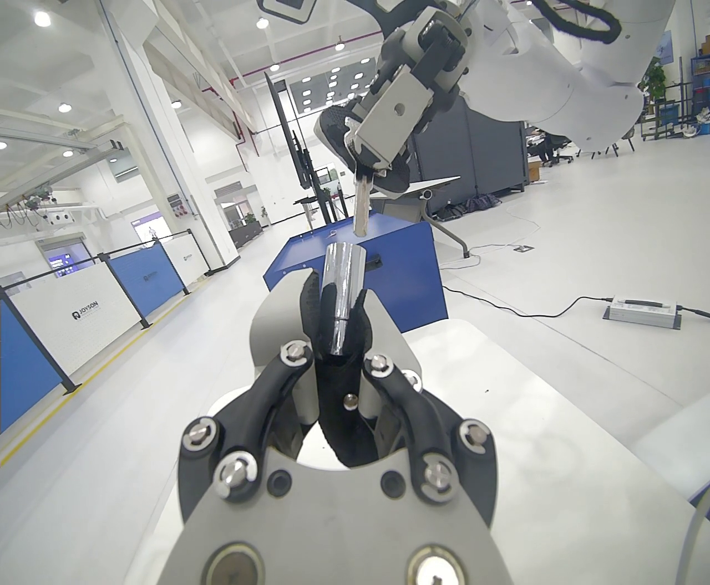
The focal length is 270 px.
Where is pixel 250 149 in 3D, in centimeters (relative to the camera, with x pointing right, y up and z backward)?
(-233.6, 389.1, -685.3)

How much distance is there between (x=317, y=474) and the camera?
2.36 inches

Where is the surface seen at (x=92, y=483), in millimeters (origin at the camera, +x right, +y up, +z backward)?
(-1306, -988, -1276)

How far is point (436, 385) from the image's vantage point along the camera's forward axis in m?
0.440

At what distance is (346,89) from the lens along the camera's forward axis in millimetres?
6276

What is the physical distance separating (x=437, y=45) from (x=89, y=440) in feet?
8.336

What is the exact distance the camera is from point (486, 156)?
3.605 m

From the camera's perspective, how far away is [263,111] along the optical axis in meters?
6.630

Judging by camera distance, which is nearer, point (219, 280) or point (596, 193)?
point (596, 193)

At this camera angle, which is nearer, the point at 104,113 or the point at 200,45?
the point at 104,113

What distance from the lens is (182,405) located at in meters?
1.715

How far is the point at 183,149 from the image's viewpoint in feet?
16.768

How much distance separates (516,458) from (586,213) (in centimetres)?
329.3

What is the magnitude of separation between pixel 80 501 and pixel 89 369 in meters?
2.264

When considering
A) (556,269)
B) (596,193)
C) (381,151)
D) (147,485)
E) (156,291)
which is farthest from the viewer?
(156,291)

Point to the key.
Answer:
[359, 209]

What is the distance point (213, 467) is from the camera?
0.063 meters

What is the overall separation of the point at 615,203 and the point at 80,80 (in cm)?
760.6
